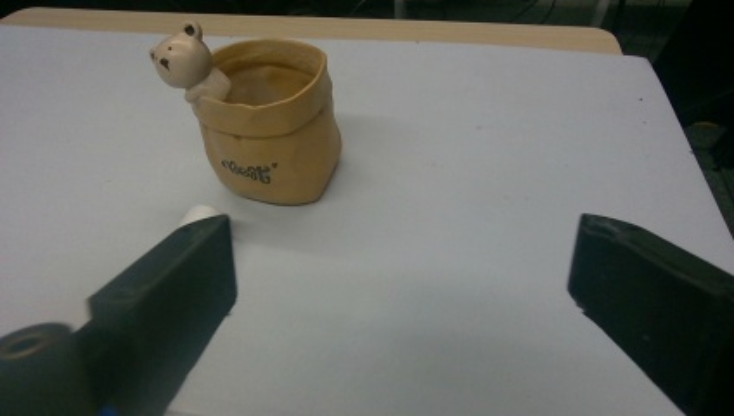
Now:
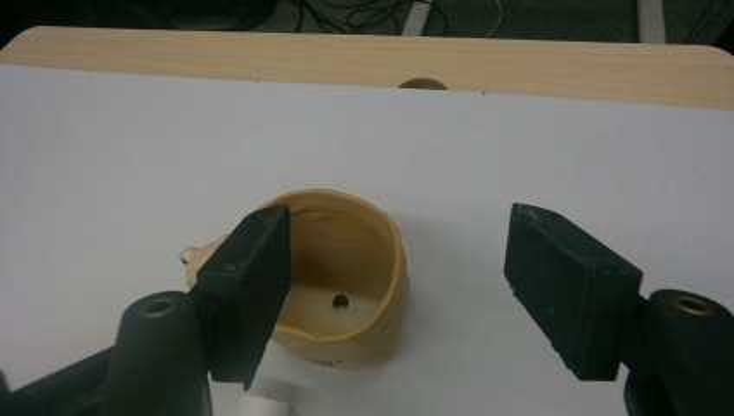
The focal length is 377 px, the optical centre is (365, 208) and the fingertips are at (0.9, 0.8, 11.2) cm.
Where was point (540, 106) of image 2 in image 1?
[460, 50]
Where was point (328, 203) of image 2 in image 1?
[275, 51]
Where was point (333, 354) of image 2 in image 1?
[263, 157]
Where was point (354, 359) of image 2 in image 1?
[286, 161]
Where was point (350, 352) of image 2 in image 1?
[280, 149]
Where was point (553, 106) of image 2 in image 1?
[469, 50]
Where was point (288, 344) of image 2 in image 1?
[219, 151]
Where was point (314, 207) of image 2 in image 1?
[263, 57]
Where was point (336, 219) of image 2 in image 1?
[284, 78]
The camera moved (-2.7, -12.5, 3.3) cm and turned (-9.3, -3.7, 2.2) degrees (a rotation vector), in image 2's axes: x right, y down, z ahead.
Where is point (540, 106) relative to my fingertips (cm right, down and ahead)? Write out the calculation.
Same point in image 1: (460, 50)
Lens distortion: small
With the camera's turn undone = (460, 50) rotated by (9.3, 3.7, -2.2) degrees = (488, -37)
Parallax in y = -37 - 106 = -143 px
Pixels from centre = -37 - 208 = -245 px
Depth = (focal length × move down - pixels from centre × move ahead) / parallax = (377 × (-12.5) - (-245) × 3.3) / (-143) = (-4712.5 - (-808.5)) / (-143) = -3904 / (-143) = 27.3 cm
Right of the camera = (x - centre x) × depth / focal length = (540 - 365) × 27.3 / 377 = 12.7 cm
Down from the camera = (y - centre y) × depth / focal length = (106 - 208) × 27.3 / 377 = -7.4 cm
Offset = (right, down, depth) - fingertips = (12.7, -7.4, 27.3) - (0.9, 0.8, 11.2) = (11.8, -8.2, 16.1) cm
Would the fingertips close on that exact spot? no
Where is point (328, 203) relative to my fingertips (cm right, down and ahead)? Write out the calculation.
Same point in image 1: (275, 51)
Lens distortion: small
With the camera's turn undone = (275, 51) rotated by (9.3, 3.7, -2.2) degrees = (286, -20)
Parallax in y = -20 - 203 = -223 px
Pixels from centre = -20 - 208 = -228 px
Depth = (focal length × move down - pixels from centre × move ahead) / parallax = (377 × (-12.5) - (-228) × 3.3) / (-223) = (-4712.5 - (-752.4)) / (-223) = -3960.1 / (-223) = 17.8 cm
Right of the camera = (x - centre x) × depth / focal length = (328 - 365) × 17.8 / 377 = -1.7 cm
Down from the camera = (y - centre y) × depth / focal length = (203 - 208) × 17.8 / 377 = -0.2 cm
Offset = (right, down, depth) - fingertips = (-1.7, -0.2, 17.8) - (0.9, 0.8, 11.2) = (-2.6, -1.0, 6.6) cm
Would the fingertips close on that exact spot? no
